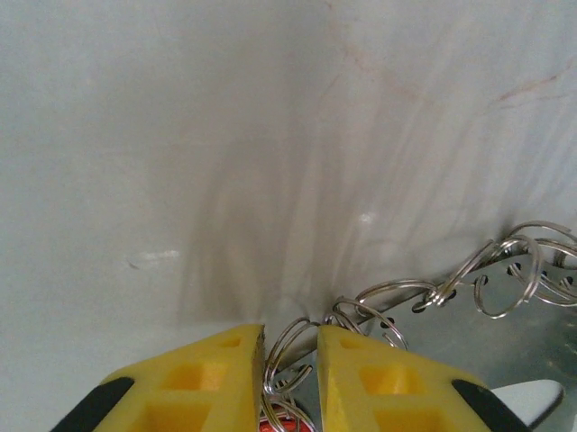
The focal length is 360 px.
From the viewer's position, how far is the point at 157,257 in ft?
0.291

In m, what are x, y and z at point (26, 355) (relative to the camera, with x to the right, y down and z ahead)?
(-0.072, 0.039, 0.098)

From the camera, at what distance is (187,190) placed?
0.082m

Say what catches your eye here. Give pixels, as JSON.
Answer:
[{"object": "keyring", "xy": [292, 346]}, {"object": "red tag", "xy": [279, 423]}]

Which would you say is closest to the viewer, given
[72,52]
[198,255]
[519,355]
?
[72,52]

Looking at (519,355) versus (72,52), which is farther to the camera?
(519,355)

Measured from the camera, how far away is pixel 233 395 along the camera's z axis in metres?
0.059

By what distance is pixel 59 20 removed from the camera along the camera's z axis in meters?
0.066

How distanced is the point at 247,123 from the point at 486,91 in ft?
0.177

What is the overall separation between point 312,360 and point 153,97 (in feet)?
0.275

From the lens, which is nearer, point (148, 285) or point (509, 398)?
point (148, 285)

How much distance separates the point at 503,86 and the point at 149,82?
0.253 ft

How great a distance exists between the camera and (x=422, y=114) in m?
0.080

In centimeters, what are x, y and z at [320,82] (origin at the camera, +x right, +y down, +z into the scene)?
(0.7, -2.8, 7.5)

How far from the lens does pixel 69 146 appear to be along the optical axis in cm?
7.5

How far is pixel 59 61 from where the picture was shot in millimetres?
68

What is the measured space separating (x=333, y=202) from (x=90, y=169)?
0.056 m

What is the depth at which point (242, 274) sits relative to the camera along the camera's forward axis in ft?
0.306
